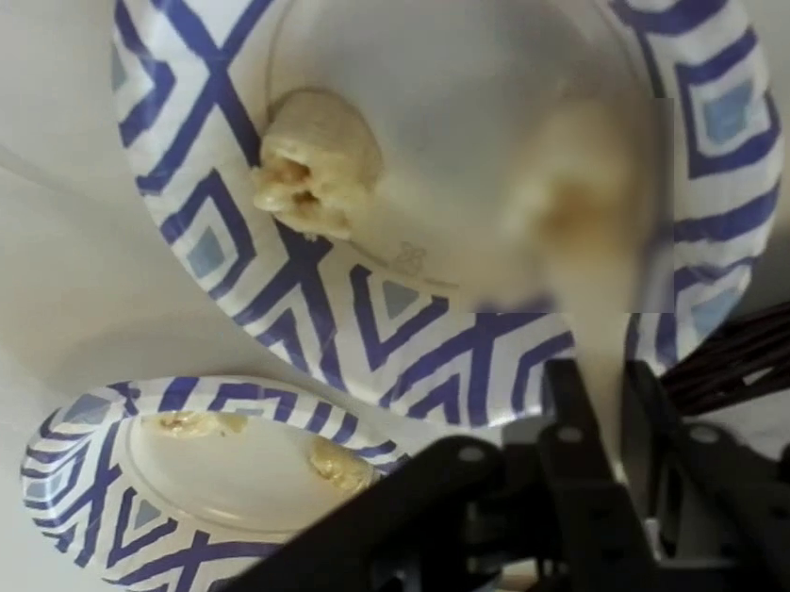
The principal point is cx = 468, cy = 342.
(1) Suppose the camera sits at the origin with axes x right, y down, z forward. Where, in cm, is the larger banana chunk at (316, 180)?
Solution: -4.0, -4.2, 17.9
